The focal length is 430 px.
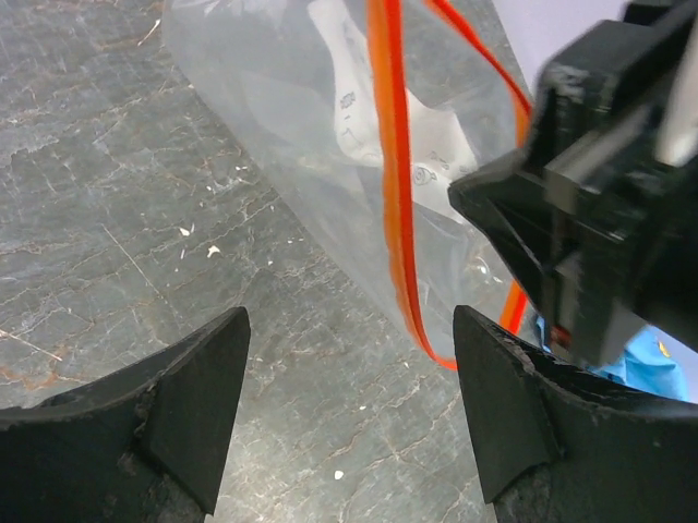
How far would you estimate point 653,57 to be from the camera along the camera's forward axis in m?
0.083

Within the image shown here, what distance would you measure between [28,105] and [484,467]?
35.5 cm

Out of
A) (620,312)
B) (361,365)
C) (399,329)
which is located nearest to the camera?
(620,312)

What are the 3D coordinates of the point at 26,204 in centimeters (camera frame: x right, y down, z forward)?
(-21.6, -3.7, 27.6)

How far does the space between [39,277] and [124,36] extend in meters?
0.202

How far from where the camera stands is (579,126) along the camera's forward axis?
0.091m

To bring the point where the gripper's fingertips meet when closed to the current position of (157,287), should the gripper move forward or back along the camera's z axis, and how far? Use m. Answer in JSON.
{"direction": "forward", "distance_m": 0.154}

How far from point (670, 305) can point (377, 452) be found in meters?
0.304

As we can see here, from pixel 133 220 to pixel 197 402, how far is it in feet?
0.813

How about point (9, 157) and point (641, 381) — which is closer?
point (9, 157)

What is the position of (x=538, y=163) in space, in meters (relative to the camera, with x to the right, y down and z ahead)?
(0.050, -0.027, 0.117)

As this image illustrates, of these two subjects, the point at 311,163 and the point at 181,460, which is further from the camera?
the point at 311,163

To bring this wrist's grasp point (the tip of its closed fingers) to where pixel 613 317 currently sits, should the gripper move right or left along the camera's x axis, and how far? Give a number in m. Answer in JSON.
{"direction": "right", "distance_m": 0.066}

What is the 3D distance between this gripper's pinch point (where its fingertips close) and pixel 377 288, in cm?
24.9

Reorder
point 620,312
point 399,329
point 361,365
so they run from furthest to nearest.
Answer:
point 399,329 → point 361,365 → point 620,312

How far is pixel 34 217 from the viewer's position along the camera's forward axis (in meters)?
0.277

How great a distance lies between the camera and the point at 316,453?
33.1 centimetres

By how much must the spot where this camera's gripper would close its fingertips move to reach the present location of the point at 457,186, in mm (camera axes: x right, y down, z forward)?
(48, -52, 42)

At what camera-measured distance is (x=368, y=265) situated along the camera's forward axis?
397 millimetres

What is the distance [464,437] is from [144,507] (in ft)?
1.239

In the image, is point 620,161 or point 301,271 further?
point 301,271

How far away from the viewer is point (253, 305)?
1.099 feet

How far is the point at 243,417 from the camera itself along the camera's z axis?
311mm

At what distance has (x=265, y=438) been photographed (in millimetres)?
315

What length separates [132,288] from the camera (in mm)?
296

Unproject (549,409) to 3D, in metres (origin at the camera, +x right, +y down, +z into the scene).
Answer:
(0.035, 0.027, 0.077)

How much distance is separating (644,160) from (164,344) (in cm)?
29.9
